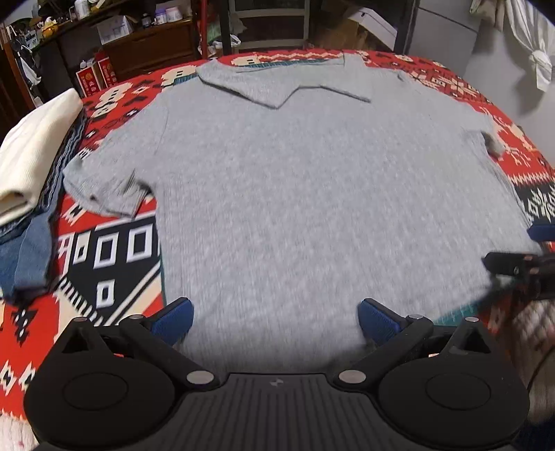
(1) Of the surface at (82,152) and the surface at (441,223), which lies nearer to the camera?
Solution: Pretty sure it's the surface at (441,223).
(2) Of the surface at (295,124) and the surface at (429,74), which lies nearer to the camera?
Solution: Pretty sure it's the surface at (295,124).
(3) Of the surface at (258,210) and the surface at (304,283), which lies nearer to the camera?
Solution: Pretty sure it's the surface at (304,283).
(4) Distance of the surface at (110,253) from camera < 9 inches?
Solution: yep
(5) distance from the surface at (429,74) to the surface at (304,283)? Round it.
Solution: About 22 inches, straight-line.
